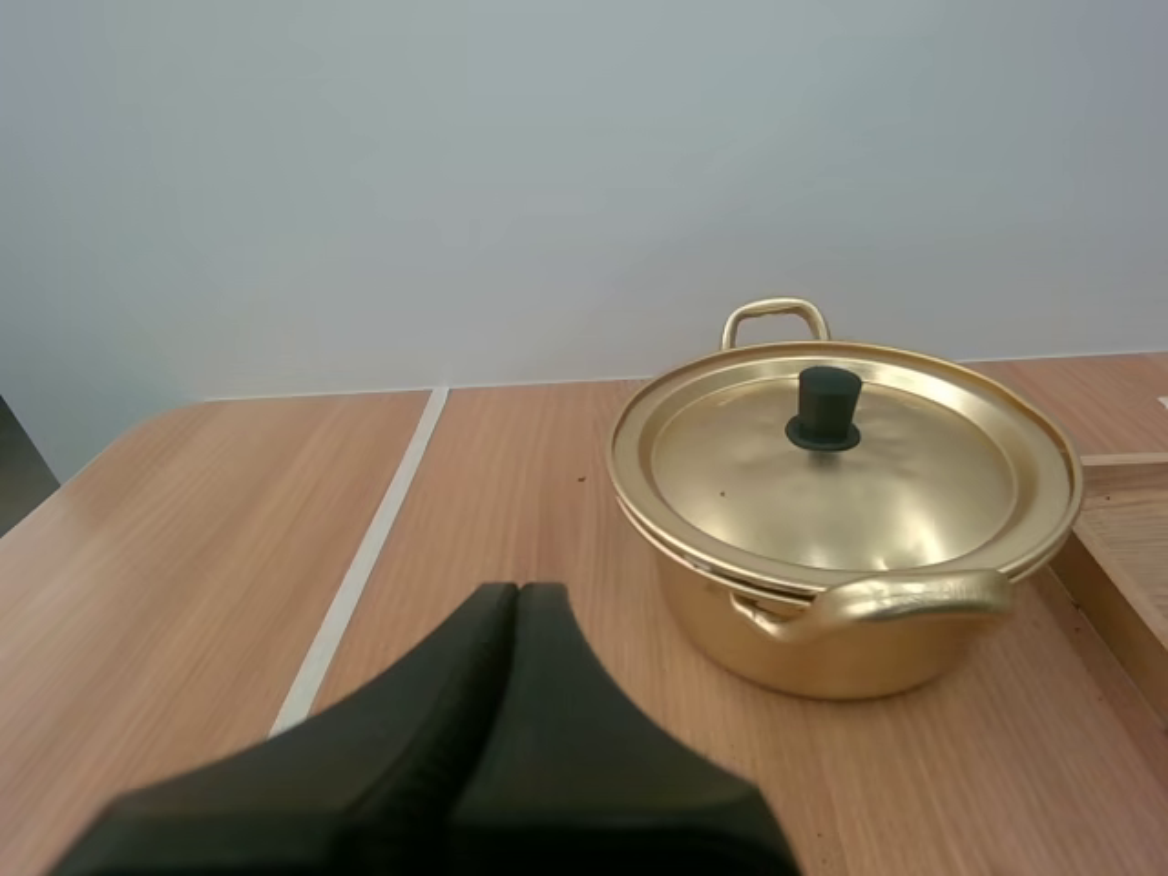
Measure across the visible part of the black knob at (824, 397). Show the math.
True size: about 3.1 cm
Opposite edges: (821, 449), (826, 366)
Size in pixels = sqrt((826 - 821)^2 + (449 - 366)^2) = 83 px
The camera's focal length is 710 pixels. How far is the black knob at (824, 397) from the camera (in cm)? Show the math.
Depth = focal length * true size / size in pixels = 710 * 3.1 / 83 = 26.5 cm
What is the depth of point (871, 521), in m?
0.23
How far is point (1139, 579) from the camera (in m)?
0.28
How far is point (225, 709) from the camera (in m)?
0.28
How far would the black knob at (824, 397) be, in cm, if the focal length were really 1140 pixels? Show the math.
Depth = focal length * true size / size in pixels = 1140 * 3.1 / 83 = 42.6 cm
